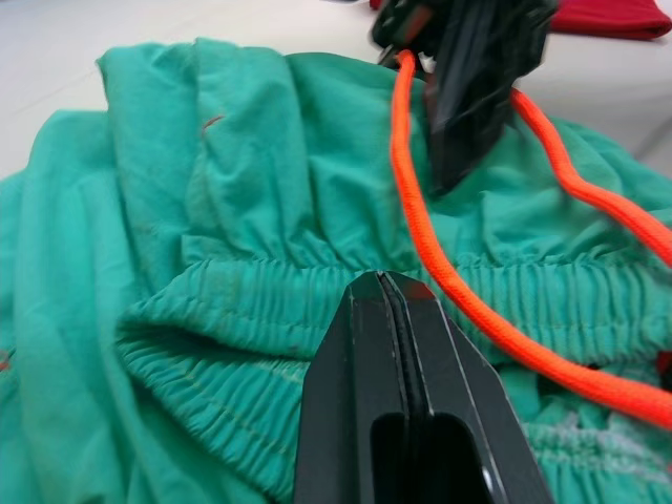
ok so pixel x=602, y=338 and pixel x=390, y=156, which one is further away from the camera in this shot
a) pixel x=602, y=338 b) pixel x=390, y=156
b
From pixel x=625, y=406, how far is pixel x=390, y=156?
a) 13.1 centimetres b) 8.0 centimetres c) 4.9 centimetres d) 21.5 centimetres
b
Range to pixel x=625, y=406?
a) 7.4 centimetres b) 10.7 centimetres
a
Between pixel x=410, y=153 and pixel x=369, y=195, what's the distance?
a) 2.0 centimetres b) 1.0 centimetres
a
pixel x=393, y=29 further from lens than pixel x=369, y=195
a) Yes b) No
a
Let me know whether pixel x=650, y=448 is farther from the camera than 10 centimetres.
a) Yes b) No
b
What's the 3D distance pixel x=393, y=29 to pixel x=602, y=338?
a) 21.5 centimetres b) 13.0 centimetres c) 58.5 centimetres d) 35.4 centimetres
b
